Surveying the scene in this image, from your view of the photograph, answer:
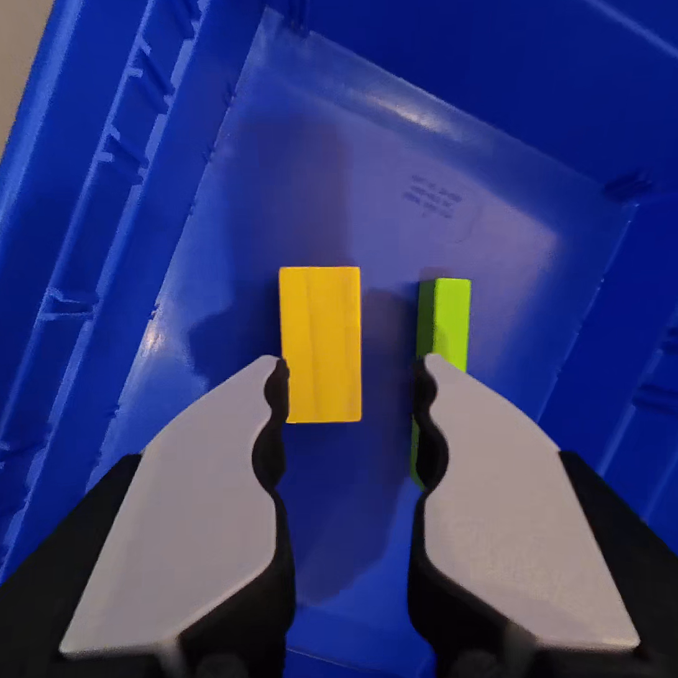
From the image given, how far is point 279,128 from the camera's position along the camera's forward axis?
21.8 centimetres

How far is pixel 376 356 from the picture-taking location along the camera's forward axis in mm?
227

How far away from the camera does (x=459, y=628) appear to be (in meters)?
0.065

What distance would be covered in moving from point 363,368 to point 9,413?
134 millimetres

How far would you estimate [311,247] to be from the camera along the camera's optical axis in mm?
222

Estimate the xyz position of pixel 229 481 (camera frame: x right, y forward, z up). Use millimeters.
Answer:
(-19, 86, -26)

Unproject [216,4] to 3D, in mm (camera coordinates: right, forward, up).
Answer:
(-38, 173, 104)

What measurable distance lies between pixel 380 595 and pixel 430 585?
7.56 inches

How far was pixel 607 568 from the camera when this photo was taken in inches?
2.66

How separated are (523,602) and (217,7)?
0.189 metres

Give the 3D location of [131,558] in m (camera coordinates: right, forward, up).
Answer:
(-0.030, 0.072, -0.033)

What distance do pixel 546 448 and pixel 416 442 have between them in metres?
0.136

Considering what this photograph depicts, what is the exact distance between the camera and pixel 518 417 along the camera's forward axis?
10.2 centimetres

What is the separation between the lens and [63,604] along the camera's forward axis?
0.065 m

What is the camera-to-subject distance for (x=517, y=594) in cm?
6.4

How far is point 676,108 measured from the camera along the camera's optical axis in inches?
6.83
